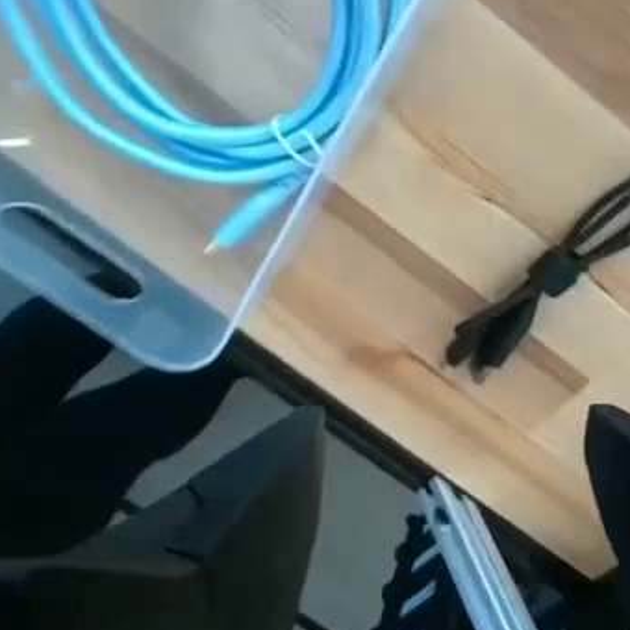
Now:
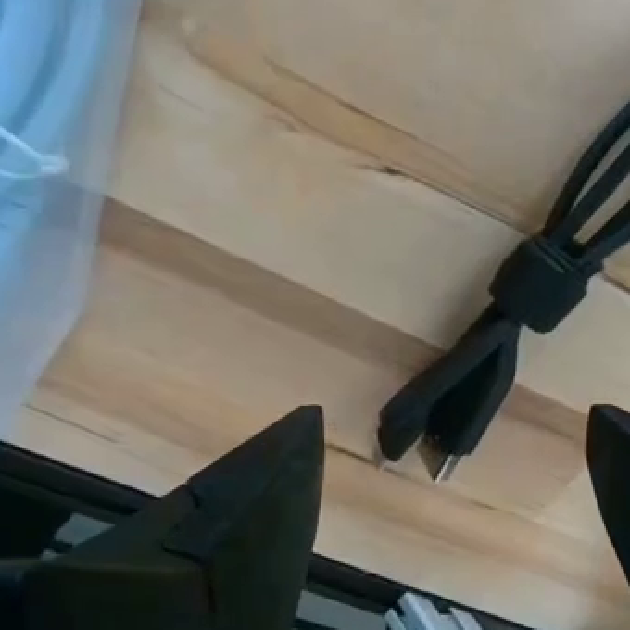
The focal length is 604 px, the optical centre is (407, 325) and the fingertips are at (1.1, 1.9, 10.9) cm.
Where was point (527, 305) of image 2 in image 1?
[546, 282]
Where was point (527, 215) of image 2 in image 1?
[553, 235]
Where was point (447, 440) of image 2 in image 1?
[485, 357]
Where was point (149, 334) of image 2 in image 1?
[331, 264]
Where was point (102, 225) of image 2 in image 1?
[327, 197]
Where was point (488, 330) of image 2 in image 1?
[521, 292]
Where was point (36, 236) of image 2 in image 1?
[295, 196]
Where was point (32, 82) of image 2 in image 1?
[334, 123]
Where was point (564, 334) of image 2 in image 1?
[563, 306]
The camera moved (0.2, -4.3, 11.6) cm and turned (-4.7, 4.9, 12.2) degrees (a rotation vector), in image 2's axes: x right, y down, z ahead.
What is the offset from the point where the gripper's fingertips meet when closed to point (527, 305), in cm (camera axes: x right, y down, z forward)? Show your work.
Match in image 1: (546, 282)
Lens distortion: small
With the camera's turn undone = (546, 282) rotated by (4.7, -4.9, -12.2) degrees = (477, 210)
Parallax in y = 210 - 305 = -95 px
Pixels from centre = 210 - 325 = -115 px
Depth = (focal length * move down - pixels from centre * move ahead) / parallax = (604 * (-4.3) - (-115) * 11.6) / (-95) = (-2597.2 - (-1334)) / (-95) = -1263.2 / (-95) = 13.3 cm
Right of the camera = (x - centre x) * depth / focal length = (527 - 407) * 13.3 / 604 = 2.6 cm
Down from the camera = (y - centre y) * depth / focal length = (305 - 325) * 13.3 / 604 = -0.4 cm
Offset = (right, down, depth) - fingertips = (2.6, -0.4, 13.3) - (1.1, 1.9, 10.9) = (1.5, -2.3, 2.4) cm
Between the fingers? no
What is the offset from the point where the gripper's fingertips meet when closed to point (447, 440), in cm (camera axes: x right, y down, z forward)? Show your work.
Match in image 1: (485, 357)
Lens distortion: small
With the camera's turn undone = (485, 357) rotated by (4.7, -4.9, -12.2) degrees = (433, 296)
Parallax in y = 296 - 440 = -144 px
Pixels from centre = 296 - 325 = -29 px
Depth = (focal length * move down - pixels from centre * move ahead) / parallax = (604 * (-4.3) - (-29) * 11.6) / (-144) = (-2597.2 - (-336.4)) / (-144) = -2260.8 / (-144) = 15.7 cm
Right of the camera = (x - centre x) * depth / focal length = (447 - 407) * 15.7 / 604 = 1.0 cm
Down from the camera = (y - centre y) * depth / focal length = (440 - 325) * 15.7 / 604 = 3.0 cm
Offset = (right, down, depth) - fingertips = (1.0, 3.0, 15.7) - (1.1, 1.9, 10.9) = (-0.1, 1.1, 4.8) cm
Between the fingers? no
